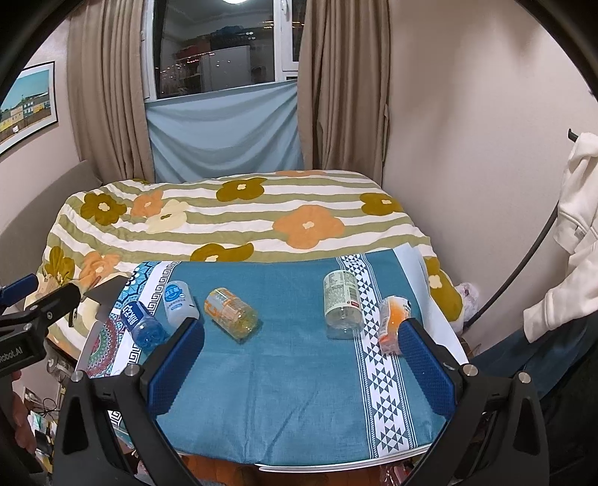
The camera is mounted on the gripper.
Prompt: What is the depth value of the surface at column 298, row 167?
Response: 161.1 cm

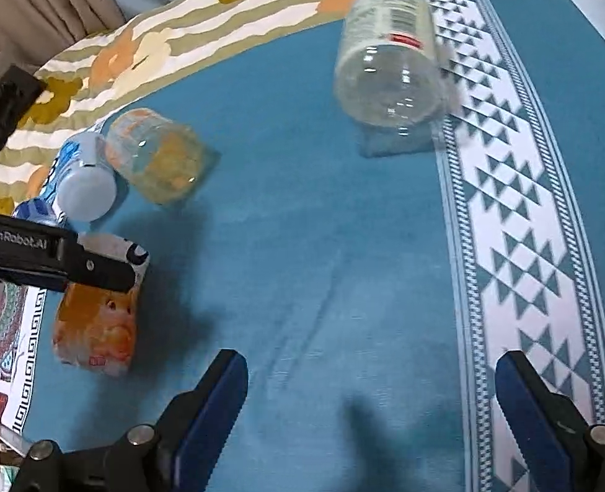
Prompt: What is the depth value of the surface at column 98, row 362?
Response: 20.4 cm

